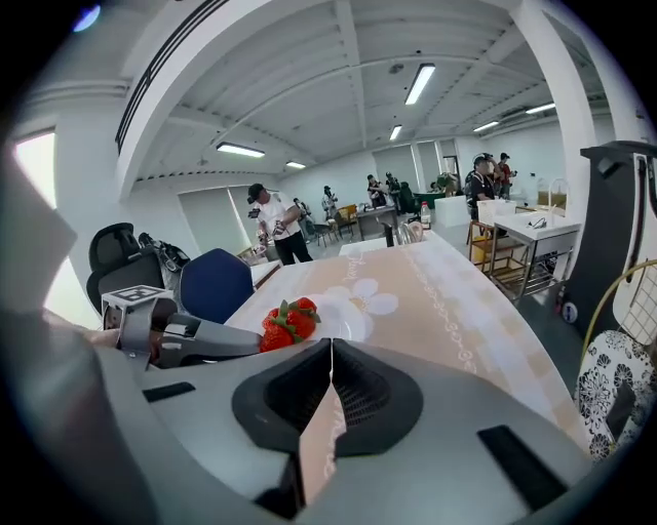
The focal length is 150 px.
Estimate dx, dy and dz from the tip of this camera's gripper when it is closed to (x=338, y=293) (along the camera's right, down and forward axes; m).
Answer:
(0.023, 0.018, 0.245)

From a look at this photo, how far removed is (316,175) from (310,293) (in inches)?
201.03

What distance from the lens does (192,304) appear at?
25.98 inches

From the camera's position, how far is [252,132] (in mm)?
2146

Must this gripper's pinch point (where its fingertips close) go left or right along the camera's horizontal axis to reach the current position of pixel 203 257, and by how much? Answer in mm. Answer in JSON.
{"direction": "left", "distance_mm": 746}

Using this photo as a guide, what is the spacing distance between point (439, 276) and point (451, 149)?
20.233ft

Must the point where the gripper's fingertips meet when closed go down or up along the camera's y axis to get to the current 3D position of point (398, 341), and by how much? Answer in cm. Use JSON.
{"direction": "down", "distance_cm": 6.0}

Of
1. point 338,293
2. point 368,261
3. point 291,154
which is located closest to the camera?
point 338,293

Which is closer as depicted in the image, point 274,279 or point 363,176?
point 274,279

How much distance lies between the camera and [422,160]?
4.043 metres

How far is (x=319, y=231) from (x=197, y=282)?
11.538 ft

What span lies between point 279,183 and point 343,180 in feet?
6.914

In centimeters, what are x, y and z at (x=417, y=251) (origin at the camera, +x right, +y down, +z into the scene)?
(24.7, -3.3, 41.2)

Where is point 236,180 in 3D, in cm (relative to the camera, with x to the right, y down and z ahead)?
(-268.3, -233.6, 370.9)

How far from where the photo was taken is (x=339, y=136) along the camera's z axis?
3.442 metres

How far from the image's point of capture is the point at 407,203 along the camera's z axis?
11.696ft

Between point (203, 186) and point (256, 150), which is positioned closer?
point (256, 150)

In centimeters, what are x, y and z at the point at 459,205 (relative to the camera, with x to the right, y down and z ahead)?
(274.0, -123.3, 265.3)

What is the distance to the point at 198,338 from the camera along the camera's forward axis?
0.346 ft

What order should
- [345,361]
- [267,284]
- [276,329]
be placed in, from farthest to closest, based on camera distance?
[267,284] → [276,329] → [345,361]

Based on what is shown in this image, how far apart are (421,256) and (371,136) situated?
4986 mm

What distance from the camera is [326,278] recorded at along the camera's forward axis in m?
0.433

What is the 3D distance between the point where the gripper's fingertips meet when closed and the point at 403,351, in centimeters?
14.6

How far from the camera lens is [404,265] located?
1.219 ft

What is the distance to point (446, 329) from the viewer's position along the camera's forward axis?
0.184 m

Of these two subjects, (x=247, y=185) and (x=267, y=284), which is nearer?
(x=267, y=284)

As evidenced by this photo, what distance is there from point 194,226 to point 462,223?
5.917 m
